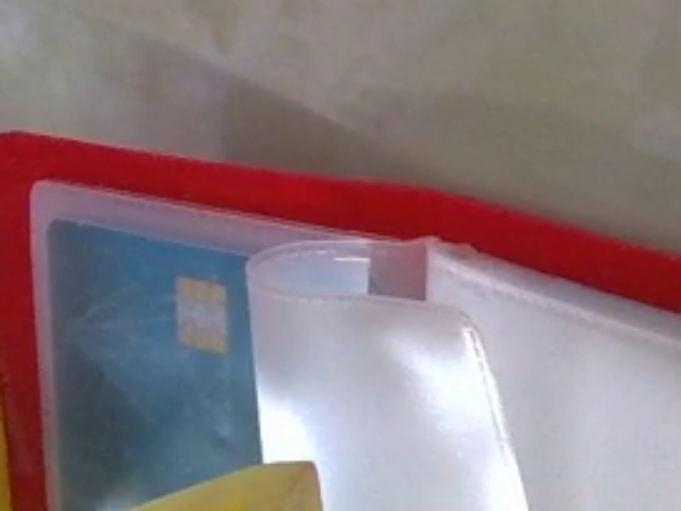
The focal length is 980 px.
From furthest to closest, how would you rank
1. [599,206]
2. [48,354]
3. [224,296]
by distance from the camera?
[48,354] > [224,296] > [599,206]

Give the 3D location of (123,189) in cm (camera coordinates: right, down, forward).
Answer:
(-3.2, -1.0, 15.2)

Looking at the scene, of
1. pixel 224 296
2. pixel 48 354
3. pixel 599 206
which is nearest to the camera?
pixel 599 206

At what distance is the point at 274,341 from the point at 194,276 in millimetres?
17

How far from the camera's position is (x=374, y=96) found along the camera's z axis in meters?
0.14

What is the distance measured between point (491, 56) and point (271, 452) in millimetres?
63

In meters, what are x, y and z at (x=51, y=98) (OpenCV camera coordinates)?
(-0.054, -0.030, 0.190)

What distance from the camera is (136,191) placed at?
151 mm

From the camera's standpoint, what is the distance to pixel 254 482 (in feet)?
0.30

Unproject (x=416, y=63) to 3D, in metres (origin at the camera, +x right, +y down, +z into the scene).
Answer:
(0.010, -0.026, 0.131)

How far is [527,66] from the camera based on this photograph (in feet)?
0.39

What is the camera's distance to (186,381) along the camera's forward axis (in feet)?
0.50

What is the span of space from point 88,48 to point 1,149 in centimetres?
2.8

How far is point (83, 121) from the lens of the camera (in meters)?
0.18

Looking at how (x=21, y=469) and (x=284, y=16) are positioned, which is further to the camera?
(x=21, y=469)

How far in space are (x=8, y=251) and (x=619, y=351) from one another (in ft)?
0.33

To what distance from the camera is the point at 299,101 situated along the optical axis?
0.15 metres

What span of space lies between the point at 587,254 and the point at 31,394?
0.329ft

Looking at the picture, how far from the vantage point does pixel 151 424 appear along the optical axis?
159 millimetres

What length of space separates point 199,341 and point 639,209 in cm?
6.7

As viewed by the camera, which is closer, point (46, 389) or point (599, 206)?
point (599, 206)

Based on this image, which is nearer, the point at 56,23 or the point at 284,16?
the point at 284,16

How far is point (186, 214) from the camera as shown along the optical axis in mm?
144
